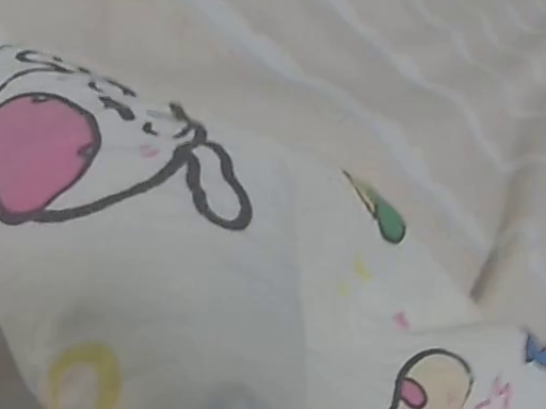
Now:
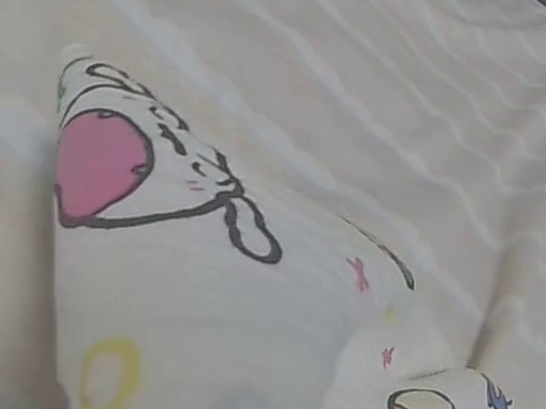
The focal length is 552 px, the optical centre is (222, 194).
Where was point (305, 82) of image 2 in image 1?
out of view
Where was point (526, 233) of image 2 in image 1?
[541, 158]
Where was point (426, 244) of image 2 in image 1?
[417, 152]
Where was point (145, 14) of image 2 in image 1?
out of view
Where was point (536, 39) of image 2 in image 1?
out of view
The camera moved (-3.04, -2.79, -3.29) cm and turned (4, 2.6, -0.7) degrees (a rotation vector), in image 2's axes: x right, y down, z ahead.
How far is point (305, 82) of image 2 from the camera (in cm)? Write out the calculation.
Match in image 1: out of view, so can't triangulate
Estimated depth ~ 27.9 cm
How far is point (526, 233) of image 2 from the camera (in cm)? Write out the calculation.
Match in image 1: (541, 158)
Lens distortion: too large to triangulate
Estimated depth ~ 40.1 cm
